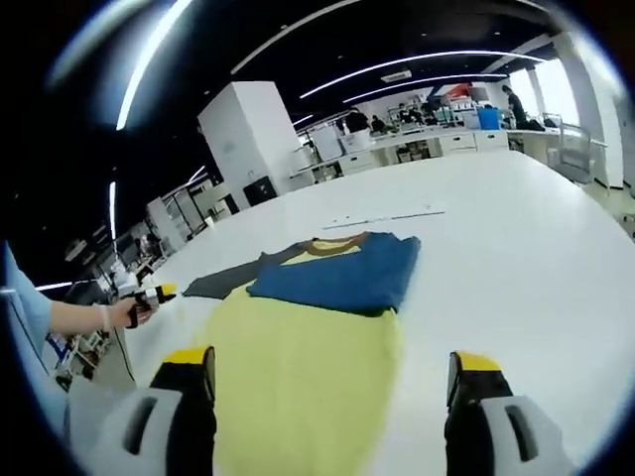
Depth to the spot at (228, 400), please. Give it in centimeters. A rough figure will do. 18 cm.
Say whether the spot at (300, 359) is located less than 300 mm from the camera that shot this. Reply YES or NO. YES.
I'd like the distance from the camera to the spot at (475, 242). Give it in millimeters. 259 mm.
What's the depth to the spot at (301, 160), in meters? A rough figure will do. 2.44 m.
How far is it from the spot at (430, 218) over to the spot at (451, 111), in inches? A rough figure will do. 218 in.
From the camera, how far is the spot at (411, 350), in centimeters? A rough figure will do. 17 cm.
